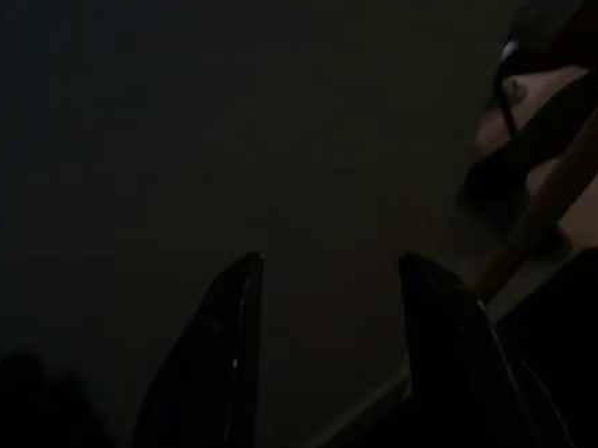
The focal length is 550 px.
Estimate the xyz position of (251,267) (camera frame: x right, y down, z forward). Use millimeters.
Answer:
(-9, 8, 106)

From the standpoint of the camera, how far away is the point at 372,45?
352 mm

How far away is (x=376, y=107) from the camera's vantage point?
0.397m

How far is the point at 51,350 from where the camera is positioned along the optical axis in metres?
0.340

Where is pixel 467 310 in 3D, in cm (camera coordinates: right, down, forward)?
(2.5, 1.3, 8.3)

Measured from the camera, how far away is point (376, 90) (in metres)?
0.386

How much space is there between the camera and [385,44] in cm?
36.0

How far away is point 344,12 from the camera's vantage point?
0.320 meters

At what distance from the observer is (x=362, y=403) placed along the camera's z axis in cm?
83.0

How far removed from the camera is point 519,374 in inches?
2.87

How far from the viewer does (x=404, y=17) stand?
13.95 inches
